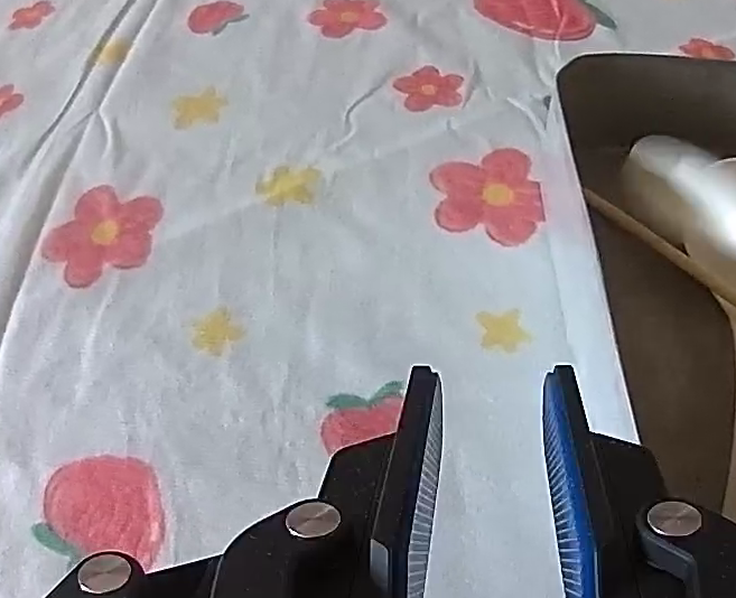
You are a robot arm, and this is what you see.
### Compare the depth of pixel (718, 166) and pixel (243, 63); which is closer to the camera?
pixel (718, 166)

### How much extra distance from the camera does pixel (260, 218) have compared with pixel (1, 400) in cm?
4.4

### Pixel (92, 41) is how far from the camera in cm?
36.9

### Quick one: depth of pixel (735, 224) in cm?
23.6

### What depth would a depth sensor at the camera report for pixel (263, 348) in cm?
25.2

